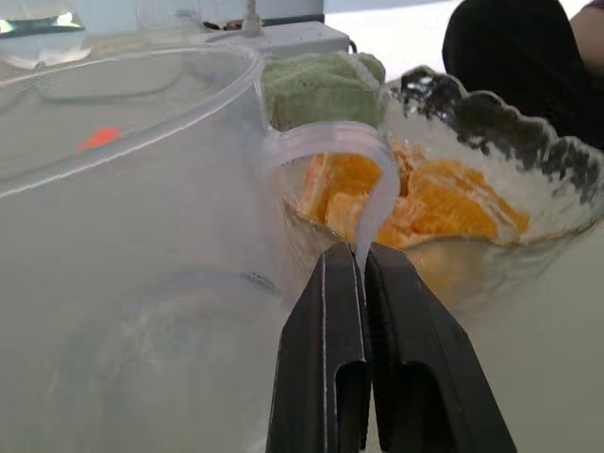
- I'm trying to tell which is farther from the camera, the spot at pixel column 183, row 341 or the spot at pixel column 456, row 122.
- The spot at pixel column 456, row 122.
- Which has the lower depth value, the spot at pixel column 426, row 208 or the spot at pixel column 427, row 130?
- The spot at pixel column 426, row 208.
- What's the camera depth reading for the spot at pixel column 343, row 203? In millimeters, please.
- 182 millimeters.
- How far is the spot at pixel column 385, row 410 from me, looking through this camera? In millimeters, please.
- 64 millimeters.
